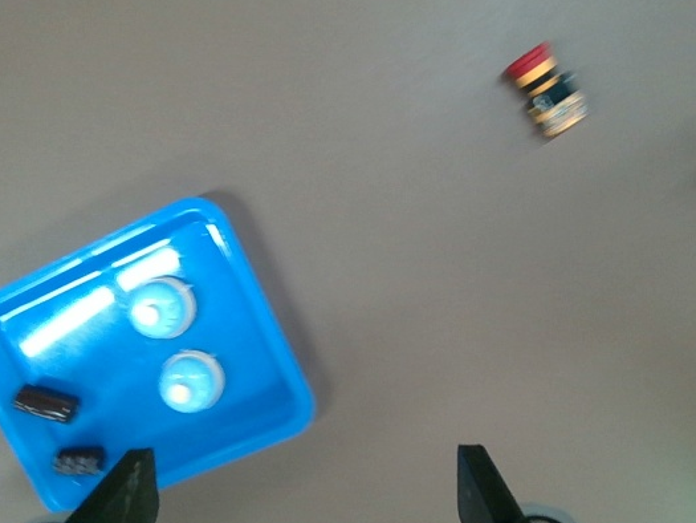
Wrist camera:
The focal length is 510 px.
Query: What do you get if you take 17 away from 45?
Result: 28
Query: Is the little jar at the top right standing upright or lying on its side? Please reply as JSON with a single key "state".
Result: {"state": "lying on its side"}
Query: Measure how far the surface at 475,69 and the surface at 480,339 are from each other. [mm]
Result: Somewhere around 265 mm.
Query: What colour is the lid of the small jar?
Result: The lid of the small jar is red.
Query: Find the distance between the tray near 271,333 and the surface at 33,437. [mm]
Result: Around 299 mm, point to point.
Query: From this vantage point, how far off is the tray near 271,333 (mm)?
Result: Around 509 mm.
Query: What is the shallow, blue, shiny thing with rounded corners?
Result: It is a plastic tray with a few small items in it.
